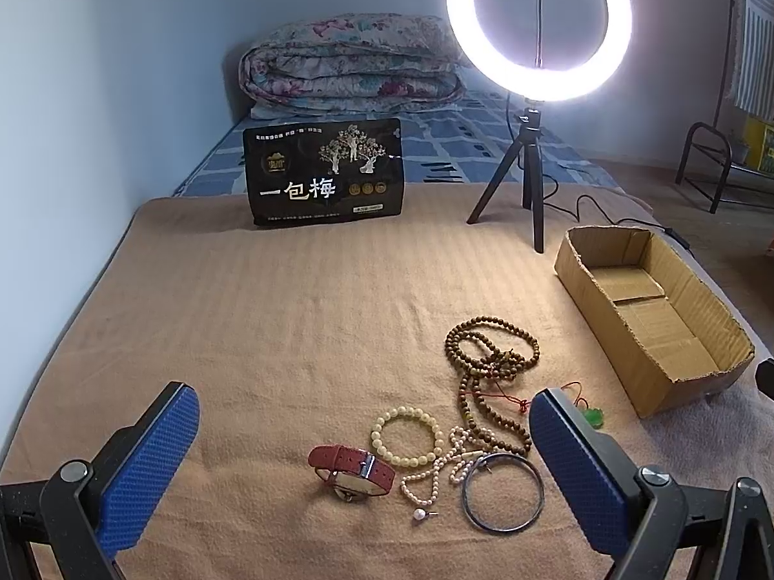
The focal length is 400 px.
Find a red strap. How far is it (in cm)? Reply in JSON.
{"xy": [352, 471], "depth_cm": 24.6}
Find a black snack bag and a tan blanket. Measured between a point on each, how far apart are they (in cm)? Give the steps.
Black snack bag: at (324, 173), depth: about 57.5 cm
Tan blanket: at (261, 319), depth: about 43.9 cm
Offset across the image: about 20.9 cm
Depth offset = 57.5 - 43.9 = 13.6 cm
Distance = sqrt(offset across the image^2 + depth offset^2) = sqrt(20.9^2 + 13.6^2) = 24.9 cm
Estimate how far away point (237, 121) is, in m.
1.237
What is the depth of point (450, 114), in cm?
118.7
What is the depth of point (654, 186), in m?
1.551
